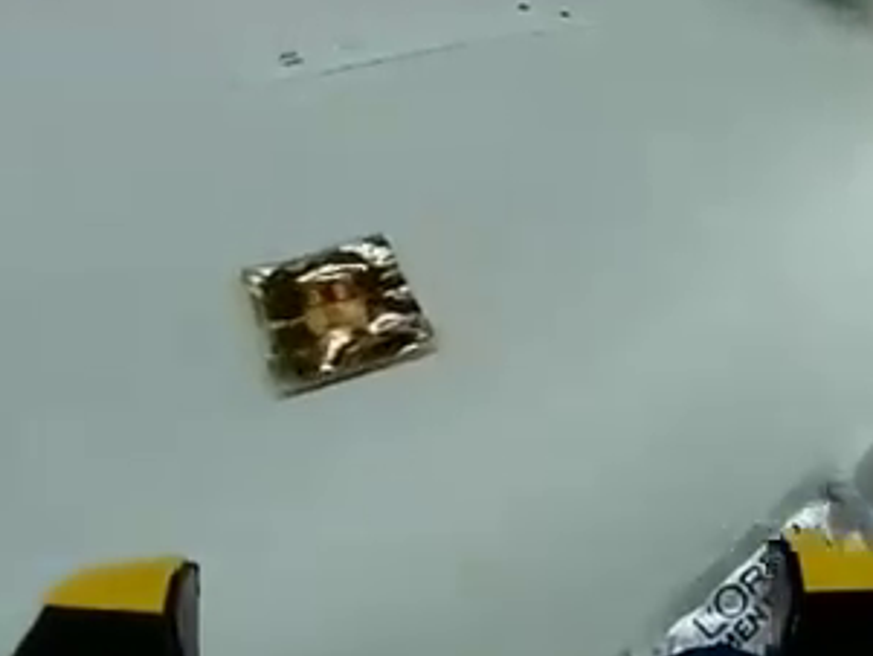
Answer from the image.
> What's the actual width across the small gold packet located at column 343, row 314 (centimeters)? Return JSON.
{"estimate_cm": 6.2}
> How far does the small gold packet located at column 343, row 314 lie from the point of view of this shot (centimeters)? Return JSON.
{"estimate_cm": 23.8}
